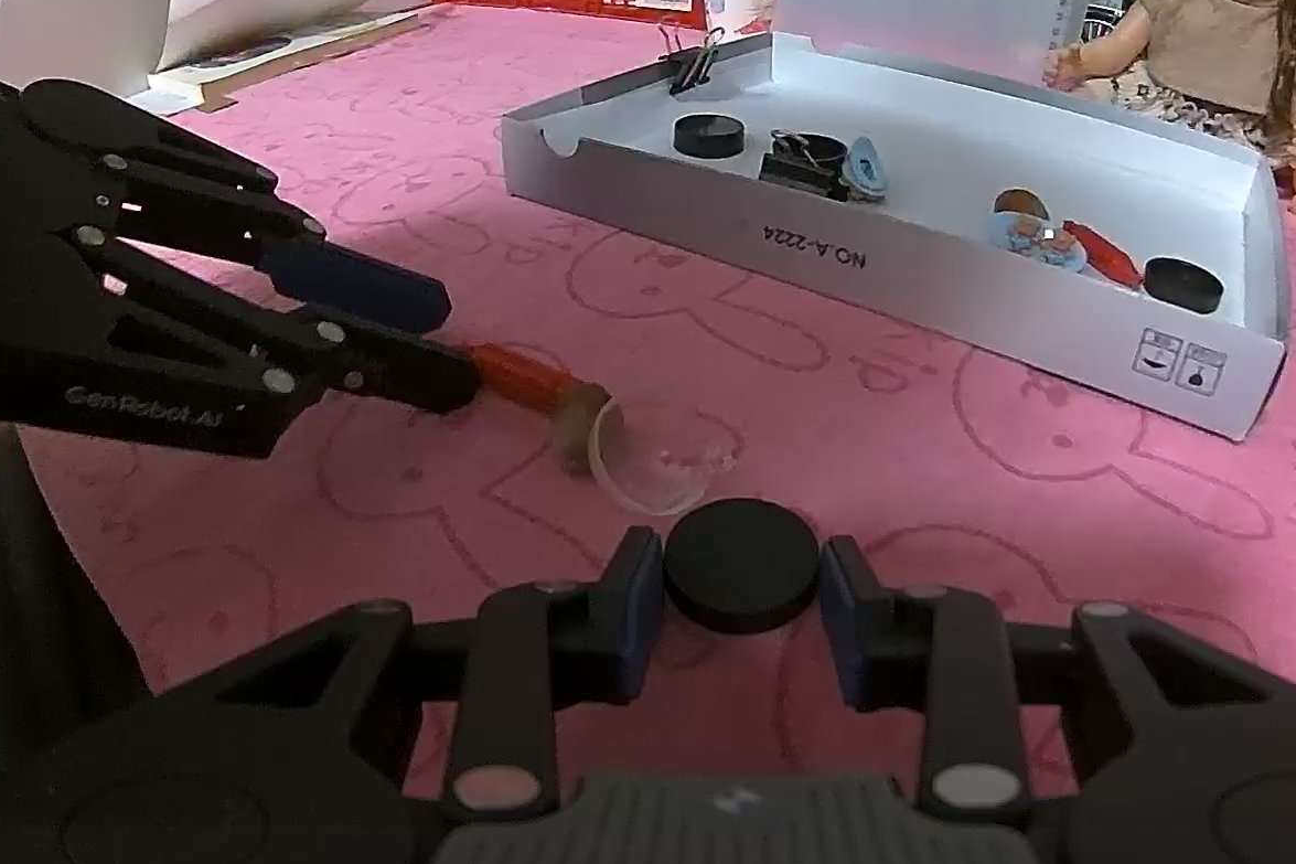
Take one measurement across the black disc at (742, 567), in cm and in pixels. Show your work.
Physical span ≈ 2.6 cm
Endpoints: (742, 498), (742, 635)
Span in pixels = 635 - 498 = 137 px
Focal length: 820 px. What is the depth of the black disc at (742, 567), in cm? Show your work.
Distance = focal length × physical span / span in pixels = 820 × 2.6 / 137 = 15.6 cm
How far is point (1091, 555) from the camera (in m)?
0.182
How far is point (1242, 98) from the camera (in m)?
0.411
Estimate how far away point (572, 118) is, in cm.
35.5
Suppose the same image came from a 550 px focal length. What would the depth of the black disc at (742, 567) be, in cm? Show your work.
Distance = focal length × physical span / span in pixels = 550 × 2.6 / 137 = 10.4 cm
